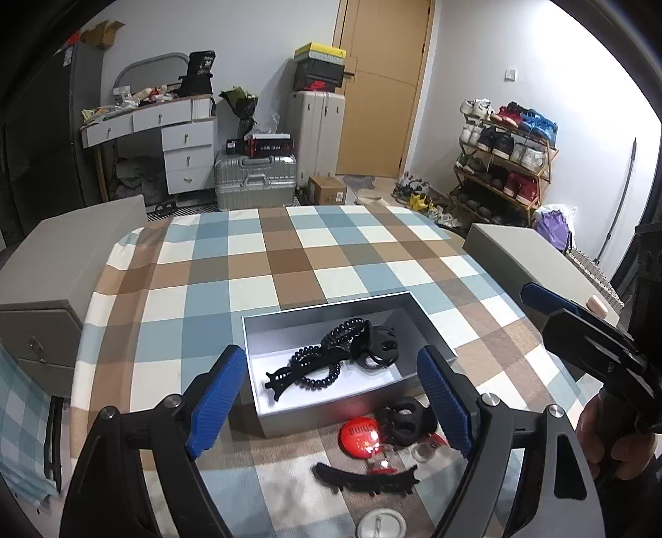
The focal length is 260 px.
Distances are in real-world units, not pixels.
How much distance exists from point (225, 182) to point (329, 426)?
1.376 meters

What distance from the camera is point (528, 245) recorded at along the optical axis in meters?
0.499

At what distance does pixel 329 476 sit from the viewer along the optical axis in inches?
6.52

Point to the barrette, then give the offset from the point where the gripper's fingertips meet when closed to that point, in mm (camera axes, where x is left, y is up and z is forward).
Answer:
(366, 480), offset (-29, -128, 32)

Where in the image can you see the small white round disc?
[381, 524]

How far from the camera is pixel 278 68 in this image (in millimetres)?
1383

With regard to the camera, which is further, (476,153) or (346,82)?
(346,82)

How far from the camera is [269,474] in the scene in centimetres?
16.6

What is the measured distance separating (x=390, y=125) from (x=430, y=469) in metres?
2.476

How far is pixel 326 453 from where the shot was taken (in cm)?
18.9

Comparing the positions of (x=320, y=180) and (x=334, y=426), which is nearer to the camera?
(x=334, y=426)

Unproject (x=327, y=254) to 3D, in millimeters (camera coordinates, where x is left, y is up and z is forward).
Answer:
(6, 48, 423)

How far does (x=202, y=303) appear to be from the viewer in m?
0.303

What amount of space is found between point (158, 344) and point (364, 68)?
2.325 meters

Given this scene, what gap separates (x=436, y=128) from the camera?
1856 mm

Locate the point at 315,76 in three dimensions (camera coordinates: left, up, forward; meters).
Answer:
(0.103, 1.320, 1.235)

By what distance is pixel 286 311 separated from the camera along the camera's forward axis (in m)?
0.230

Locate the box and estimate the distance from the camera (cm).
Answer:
(331, 418), 19.6 cm

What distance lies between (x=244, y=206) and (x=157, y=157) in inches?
35.49

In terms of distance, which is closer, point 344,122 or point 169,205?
point 169,205
